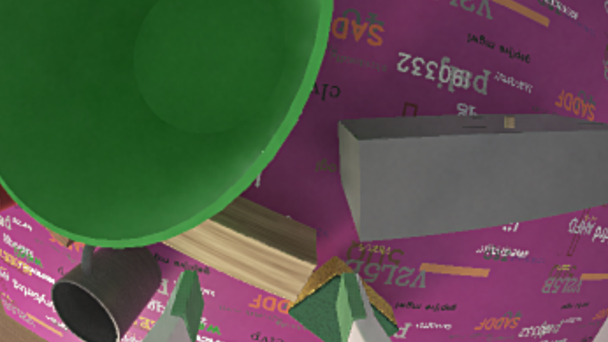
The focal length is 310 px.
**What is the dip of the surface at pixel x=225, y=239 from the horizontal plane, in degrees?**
1°

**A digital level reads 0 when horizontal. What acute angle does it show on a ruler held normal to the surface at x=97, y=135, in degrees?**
10°

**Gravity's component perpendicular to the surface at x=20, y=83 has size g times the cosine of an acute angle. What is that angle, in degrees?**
88°

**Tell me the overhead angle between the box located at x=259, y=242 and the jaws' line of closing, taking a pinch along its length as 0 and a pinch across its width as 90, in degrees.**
23°

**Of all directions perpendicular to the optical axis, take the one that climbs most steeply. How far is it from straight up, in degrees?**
76°

